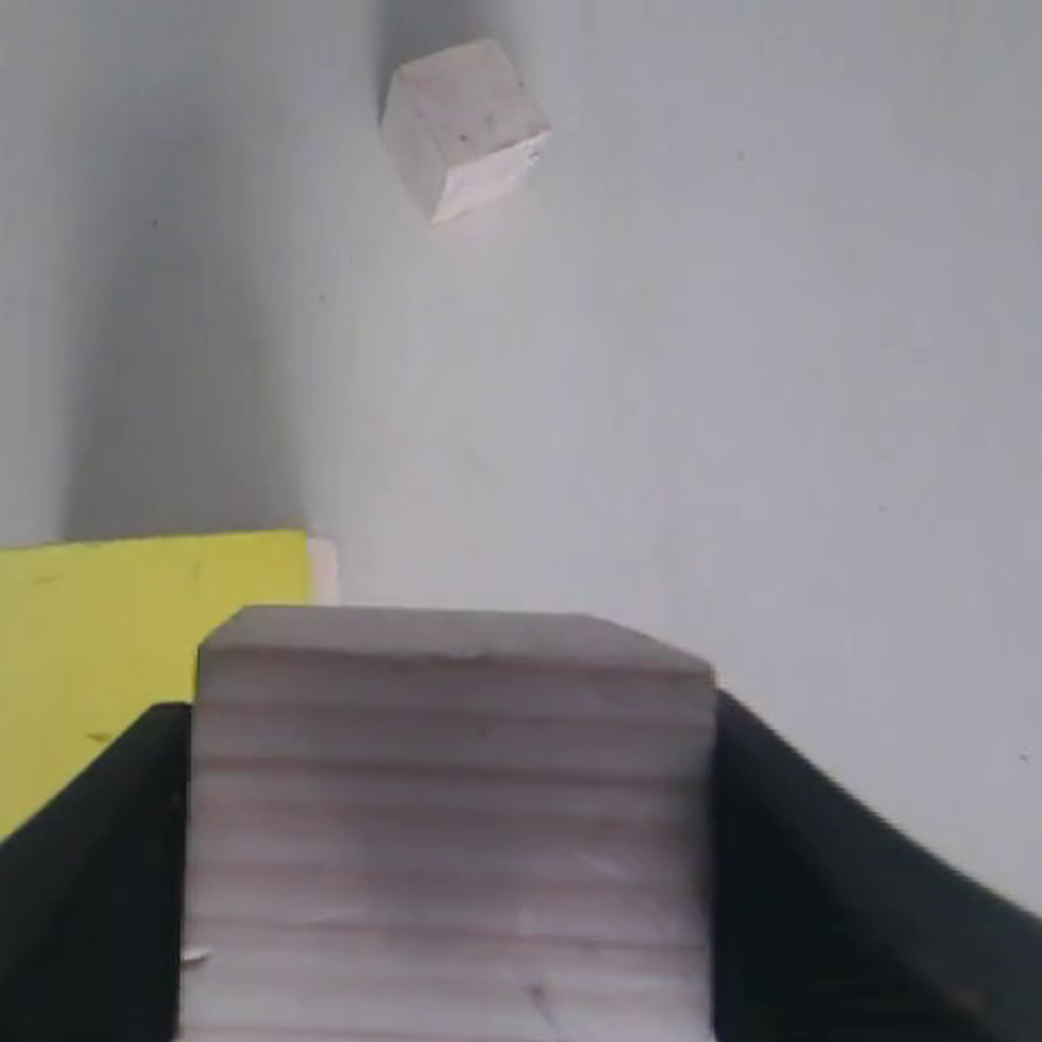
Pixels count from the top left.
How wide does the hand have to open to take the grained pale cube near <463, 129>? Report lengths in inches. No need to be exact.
Around 2in.

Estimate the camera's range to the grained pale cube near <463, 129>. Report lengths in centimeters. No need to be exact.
Around 36cm.

